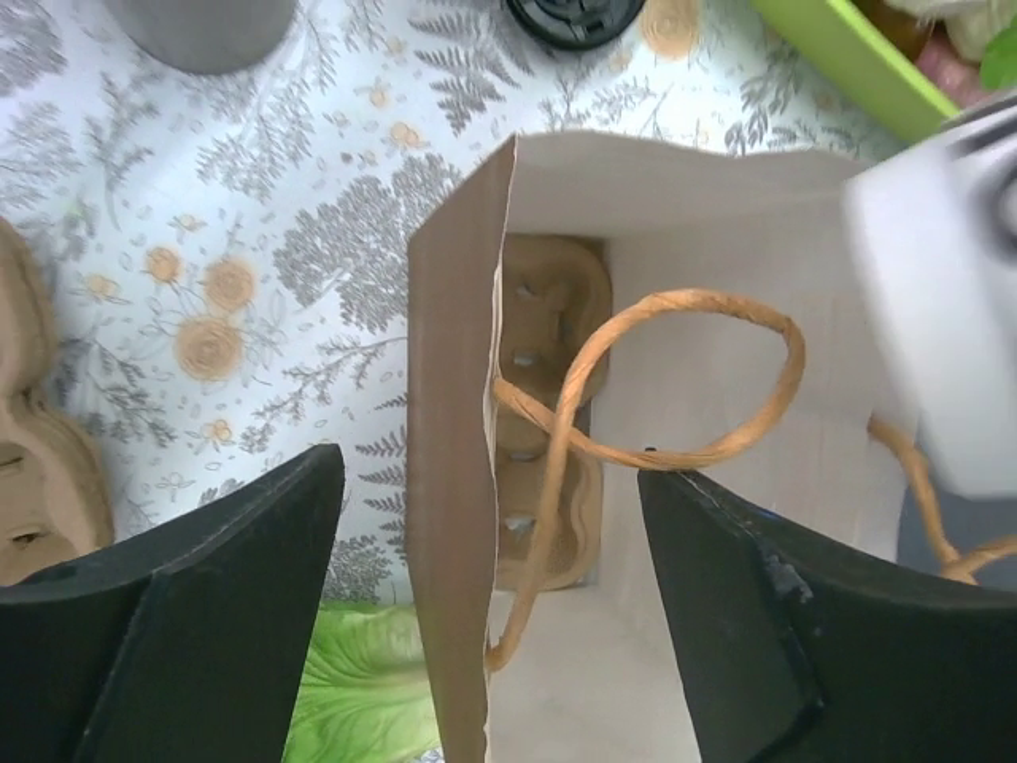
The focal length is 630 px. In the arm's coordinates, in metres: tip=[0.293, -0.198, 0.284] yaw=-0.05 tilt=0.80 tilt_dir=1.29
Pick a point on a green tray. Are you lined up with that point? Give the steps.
Green tray: pixel (831, 32)
Spot straight below the gripper: (402, 371)
Error right in the image ≈ 0.255 m
Error up in the image ≈ 0.211 m
Image right, in the arm's axes = (cos(yaw), sin(yaw)) = (cos(-0.05), sin(-0.05)) = (0.999, -0.050)
Image up, in the arm's axes = (-sin(yaw), cos(yaw)) = (0.050, 0.999)
Move = error right × image right + error up × image up = 0.255 × (0.999, -0.050) + 0.211 × (0.050, 0.999) = (0.265, 0.198) m
New position = tip + move = (0.293, -0.198) + (0.265, 0.198) = (0.558, 0.000) m
Length of the move = √(0.265² + 0.198²) = 0.331 m
Lined up (within 0.02 m)? 0.331 ≥ 0.02, so no
